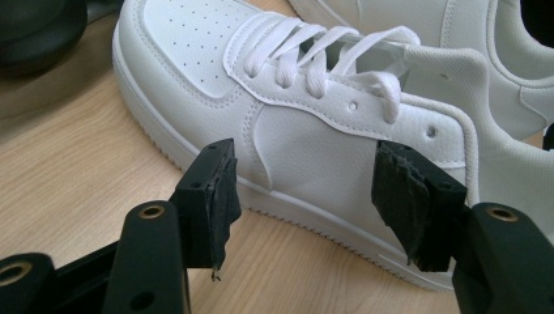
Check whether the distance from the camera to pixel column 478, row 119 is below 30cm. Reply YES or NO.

YES

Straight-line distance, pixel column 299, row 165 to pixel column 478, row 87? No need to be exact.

Just about 9cm.

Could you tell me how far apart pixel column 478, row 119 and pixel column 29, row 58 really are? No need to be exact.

About 23cm.

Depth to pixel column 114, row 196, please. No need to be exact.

Approximately 15cm.

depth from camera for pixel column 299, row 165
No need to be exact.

14cm.

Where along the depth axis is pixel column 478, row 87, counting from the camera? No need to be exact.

About 14cm from the camera.

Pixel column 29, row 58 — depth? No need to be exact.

Somewhere near 14cm.

